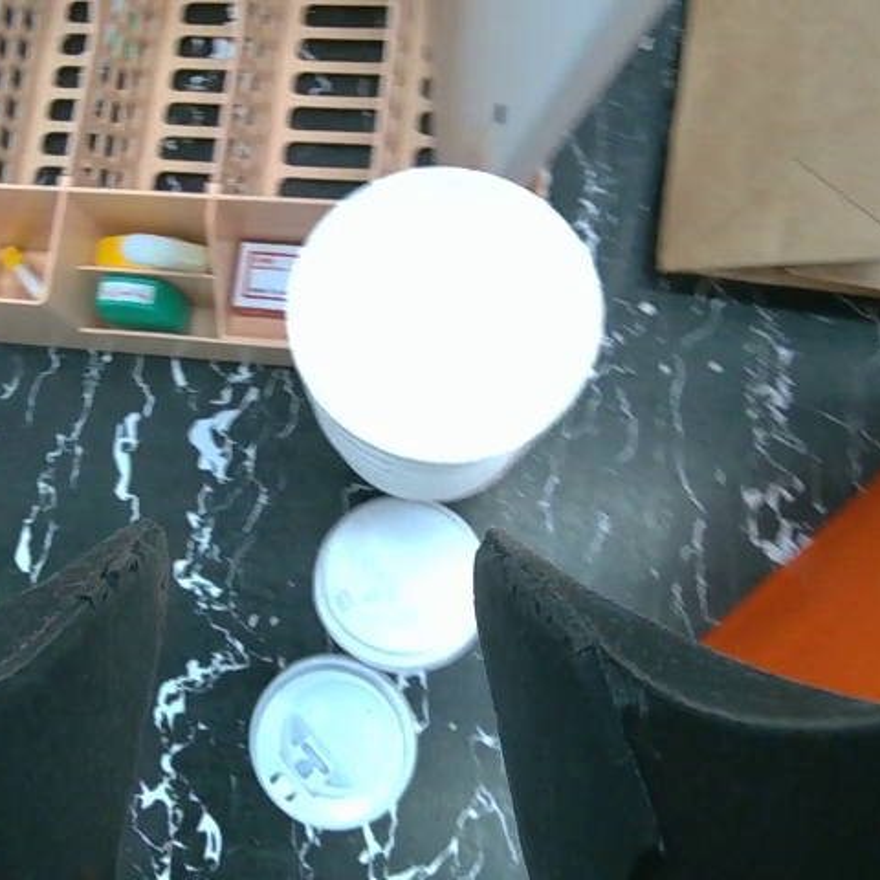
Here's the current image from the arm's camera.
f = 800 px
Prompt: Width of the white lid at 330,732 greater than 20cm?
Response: No.

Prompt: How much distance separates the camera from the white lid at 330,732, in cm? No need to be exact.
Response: 42cm.

